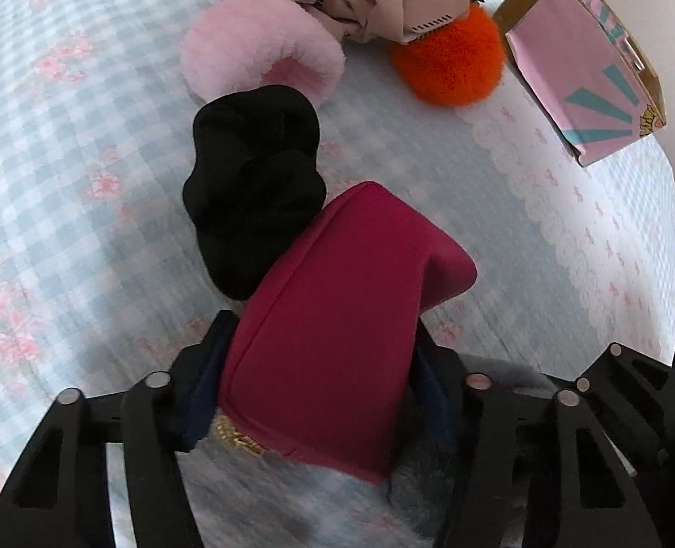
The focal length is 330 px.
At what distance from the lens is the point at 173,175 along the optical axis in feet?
0.37

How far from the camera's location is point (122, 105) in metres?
0.11

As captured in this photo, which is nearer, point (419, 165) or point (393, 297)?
point (393, 297)

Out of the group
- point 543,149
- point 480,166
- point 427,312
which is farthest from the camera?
point 543,149

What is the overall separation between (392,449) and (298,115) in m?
0.10

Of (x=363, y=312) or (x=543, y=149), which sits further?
(x=543, y=149)

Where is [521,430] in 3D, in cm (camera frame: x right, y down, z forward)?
(4.7, 4.1, 6.6)

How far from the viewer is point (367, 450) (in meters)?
0.08

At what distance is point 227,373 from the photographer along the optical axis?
0.257 feet

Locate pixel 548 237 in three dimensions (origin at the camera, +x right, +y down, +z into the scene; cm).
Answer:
(13.3, -1.9, 17.3)

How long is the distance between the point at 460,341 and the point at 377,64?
155mm

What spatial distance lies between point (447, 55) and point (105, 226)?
0.583ft

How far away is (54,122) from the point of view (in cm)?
9.5

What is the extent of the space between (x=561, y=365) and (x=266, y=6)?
239 millimetres

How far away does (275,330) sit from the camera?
82 millimetres

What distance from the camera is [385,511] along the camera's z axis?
11.5 cm

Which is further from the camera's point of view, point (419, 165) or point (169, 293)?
point (419, 165)

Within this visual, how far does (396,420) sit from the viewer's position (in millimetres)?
84

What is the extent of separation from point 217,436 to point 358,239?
8.6 centimetres

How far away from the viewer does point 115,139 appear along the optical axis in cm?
10.6

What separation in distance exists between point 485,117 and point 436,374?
170 millimetres

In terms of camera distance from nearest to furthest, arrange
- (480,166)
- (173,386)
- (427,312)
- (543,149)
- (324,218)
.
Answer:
(173,386) < (324,218) < (427,312) < (480,166) < (543,149)

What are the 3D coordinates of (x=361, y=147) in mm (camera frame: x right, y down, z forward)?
(11, -58, 142)
